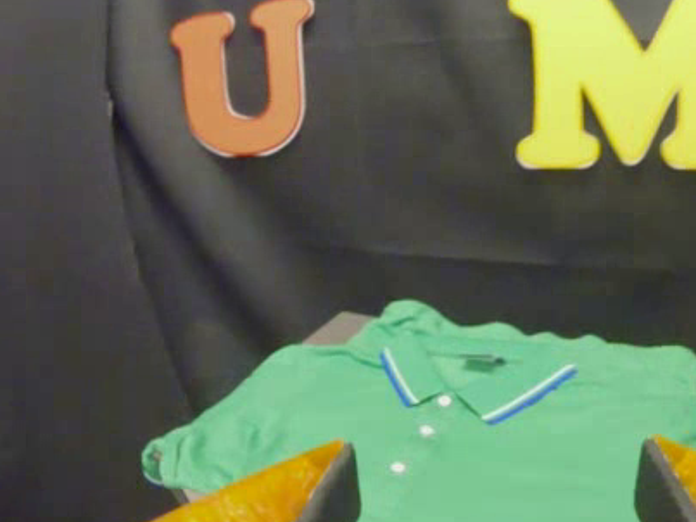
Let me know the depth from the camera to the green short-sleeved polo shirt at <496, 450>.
35.1 centimetres

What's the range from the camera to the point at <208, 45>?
94.9 centimetres

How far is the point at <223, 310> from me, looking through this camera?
114.1 centimetres

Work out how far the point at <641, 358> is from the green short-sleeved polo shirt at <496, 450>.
19.2 centimetres

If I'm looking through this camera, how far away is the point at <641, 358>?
44.2 centimetres

